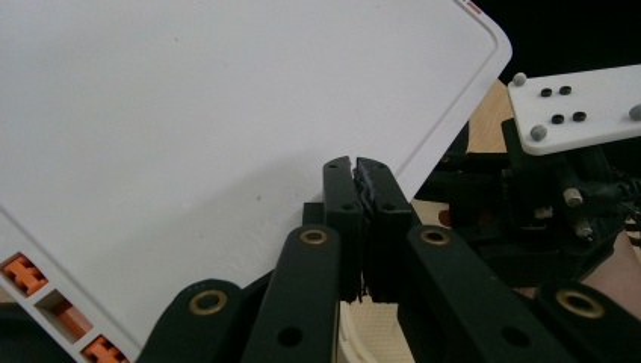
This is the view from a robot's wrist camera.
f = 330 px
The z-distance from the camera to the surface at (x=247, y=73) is 4.9 in.
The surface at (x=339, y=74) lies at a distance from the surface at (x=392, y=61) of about 1.2 in.
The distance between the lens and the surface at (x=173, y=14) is 4.9 in.
